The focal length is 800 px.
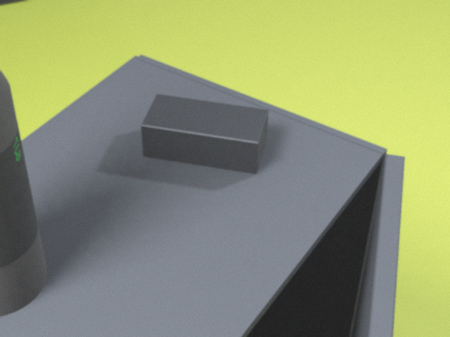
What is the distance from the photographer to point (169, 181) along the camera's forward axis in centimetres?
56.2

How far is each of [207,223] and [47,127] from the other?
0.521ft

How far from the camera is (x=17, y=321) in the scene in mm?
468

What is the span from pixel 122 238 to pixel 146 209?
0.099 feet

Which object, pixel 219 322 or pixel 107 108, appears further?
pixel 107 108

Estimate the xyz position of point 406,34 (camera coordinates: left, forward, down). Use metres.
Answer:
(-0.394, 1.746, -0.293)

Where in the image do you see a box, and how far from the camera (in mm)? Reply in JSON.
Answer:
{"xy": [205, 133], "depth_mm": 555}

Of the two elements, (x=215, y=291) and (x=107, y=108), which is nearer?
(x=215, y=291)

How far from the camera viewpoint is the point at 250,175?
0.568 m

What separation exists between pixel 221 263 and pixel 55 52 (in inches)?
49.53

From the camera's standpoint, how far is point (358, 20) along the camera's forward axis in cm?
178.9

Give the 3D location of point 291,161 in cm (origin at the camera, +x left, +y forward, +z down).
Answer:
(-4.8, 58.0, -0.5)

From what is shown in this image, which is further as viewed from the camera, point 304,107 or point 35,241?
point 304,107

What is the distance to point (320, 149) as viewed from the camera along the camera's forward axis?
1.936 ft

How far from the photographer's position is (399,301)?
118.3cm

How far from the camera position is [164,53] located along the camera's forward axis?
1.676 m

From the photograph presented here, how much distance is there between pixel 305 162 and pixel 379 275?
11.4 centimetres

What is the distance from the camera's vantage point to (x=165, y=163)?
577 millimetres
